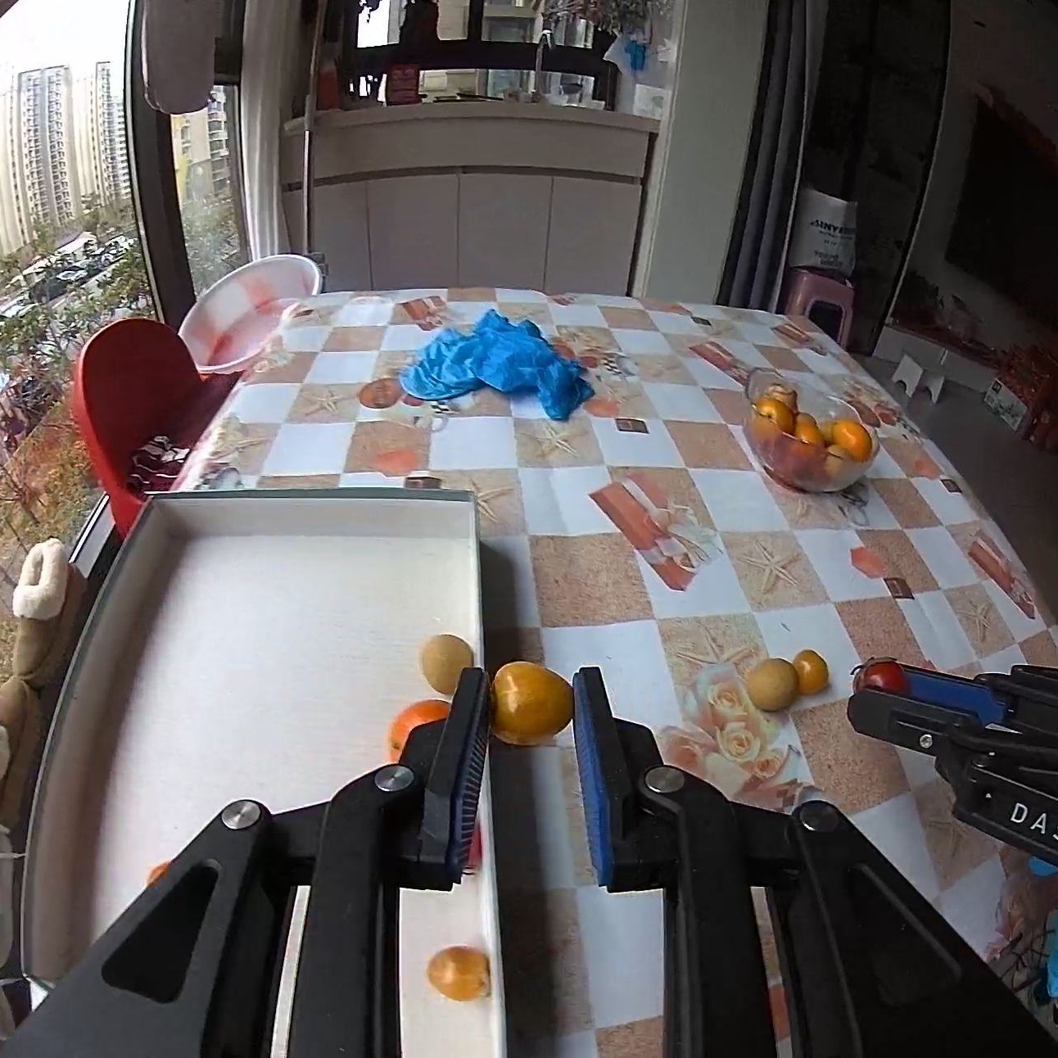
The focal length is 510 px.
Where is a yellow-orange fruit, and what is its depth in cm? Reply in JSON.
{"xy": [531, 704], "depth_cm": 10.9}
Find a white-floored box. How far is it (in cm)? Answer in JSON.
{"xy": [282, 617], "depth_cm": 24.3}
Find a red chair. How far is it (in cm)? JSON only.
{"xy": [126, 404], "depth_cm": 64.0}
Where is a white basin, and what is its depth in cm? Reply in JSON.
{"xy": [249, 309], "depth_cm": 106.4}
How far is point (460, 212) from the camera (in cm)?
128.3
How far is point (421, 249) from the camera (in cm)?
136.4
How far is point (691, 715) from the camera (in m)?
0.229
